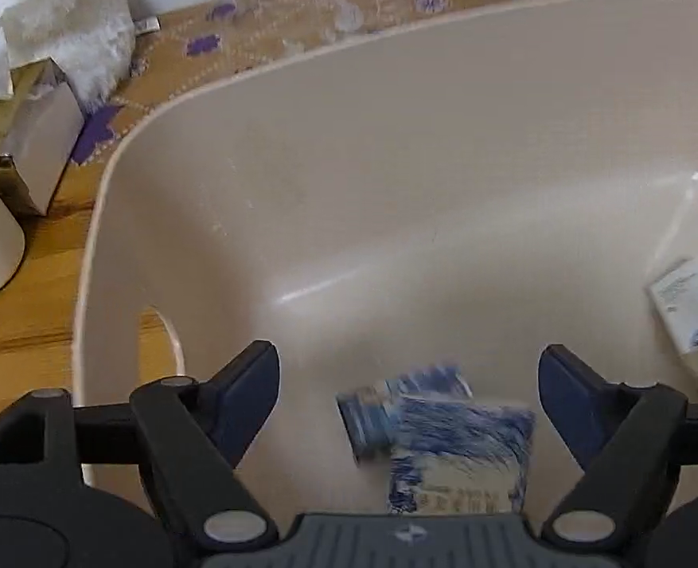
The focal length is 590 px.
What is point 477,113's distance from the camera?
0.772 feet

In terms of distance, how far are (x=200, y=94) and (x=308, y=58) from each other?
0.133ft

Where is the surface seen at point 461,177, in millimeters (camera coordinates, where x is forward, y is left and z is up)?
(260, -50, 47)

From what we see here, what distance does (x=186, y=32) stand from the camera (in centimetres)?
45.4

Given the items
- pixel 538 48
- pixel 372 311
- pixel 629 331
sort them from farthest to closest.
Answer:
pixel 372 311, pixel 629 331, pixel 538 48

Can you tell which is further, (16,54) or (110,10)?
(110,10)

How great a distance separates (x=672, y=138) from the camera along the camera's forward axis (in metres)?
0.263

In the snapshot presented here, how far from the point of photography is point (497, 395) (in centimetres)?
23.8

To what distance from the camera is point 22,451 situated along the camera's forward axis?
0.087 m

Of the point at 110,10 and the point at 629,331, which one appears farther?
the point at 110,10

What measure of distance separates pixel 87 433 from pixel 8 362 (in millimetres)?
243

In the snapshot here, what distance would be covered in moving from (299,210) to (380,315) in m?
0.059

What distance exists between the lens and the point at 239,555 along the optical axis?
2.36 inches

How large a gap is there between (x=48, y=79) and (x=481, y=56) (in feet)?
0.974

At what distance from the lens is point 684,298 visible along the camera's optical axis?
0.227m

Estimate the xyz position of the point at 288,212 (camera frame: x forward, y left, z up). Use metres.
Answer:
(0.251, 0.026, 0.030)

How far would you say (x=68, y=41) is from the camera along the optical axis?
14.54 inches

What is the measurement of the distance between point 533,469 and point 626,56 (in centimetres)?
18.0

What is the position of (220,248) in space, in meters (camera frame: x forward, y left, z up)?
(0.248, 0.054, 0.014)

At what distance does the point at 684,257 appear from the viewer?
0.837ft

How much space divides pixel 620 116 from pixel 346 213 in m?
0.137

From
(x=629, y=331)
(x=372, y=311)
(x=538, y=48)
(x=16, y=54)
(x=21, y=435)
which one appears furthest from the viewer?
(x=16, y=54)
